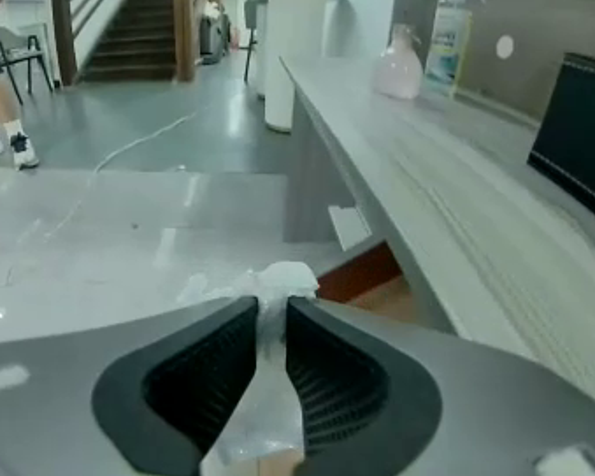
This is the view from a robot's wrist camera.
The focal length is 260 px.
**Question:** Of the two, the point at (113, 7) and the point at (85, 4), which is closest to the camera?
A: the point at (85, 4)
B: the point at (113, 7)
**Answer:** A

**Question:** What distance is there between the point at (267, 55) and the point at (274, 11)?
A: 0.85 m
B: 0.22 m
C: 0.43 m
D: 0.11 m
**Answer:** B

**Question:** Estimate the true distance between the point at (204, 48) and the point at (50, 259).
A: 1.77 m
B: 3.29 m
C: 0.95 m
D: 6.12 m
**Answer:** B

